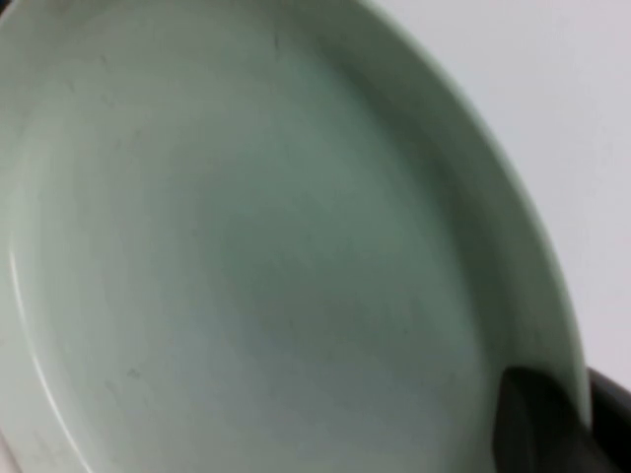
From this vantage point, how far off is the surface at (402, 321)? ~0.14 m
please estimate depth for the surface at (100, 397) ~0.19 m
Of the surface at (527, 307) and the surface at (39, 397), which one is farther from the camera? The surface at (39, 397)
